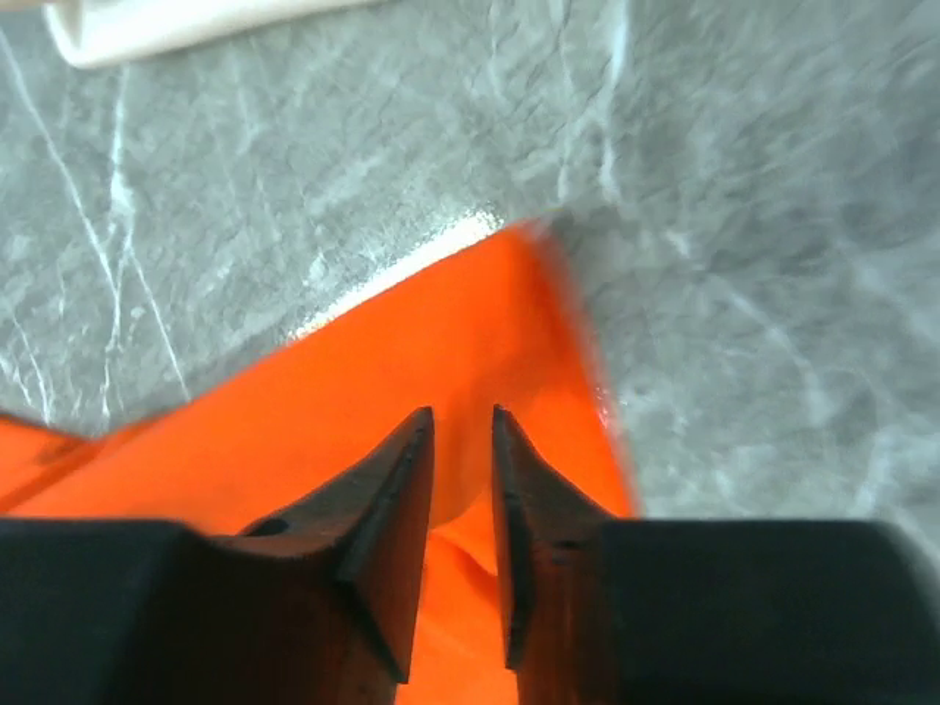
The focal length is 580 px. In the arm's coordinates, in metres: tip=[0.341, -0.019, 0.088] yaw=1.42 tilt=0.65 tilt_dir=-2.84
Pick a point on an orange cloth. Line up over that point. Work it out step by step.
Orange cloth: at (475, 334)
Going straight down, the gripper lands at: (529, 346)
Gap right in the image ~ -0.021 m
Gap up in the image ~ 0.003 m
Image right, in the arm's axes = (cos(yaw), sin(yaw)) = (cos(1.42), sin(1.42)) = (0.150, 0.989)
Image up, in the arm's axes = (-sin(yaw), cos(yaw)) = (-0.989, 0.150)
Move = gap right * image right + gap up * image up = -0.021 * (0.150, 0.989) + 0.003 * (-0.989, 0.150) = (-0.006, -0.020) m
Target = tip + move = (0.341, -0.019) + (-0.006, -0.020) = (0.335, -0.039) m
Distance to move = sqrt((-0.006)**2 + (-0.020)**2) = 0.021 m
Lined up before the move (within 0.02 m)? 0.021 >= 0.02, so no
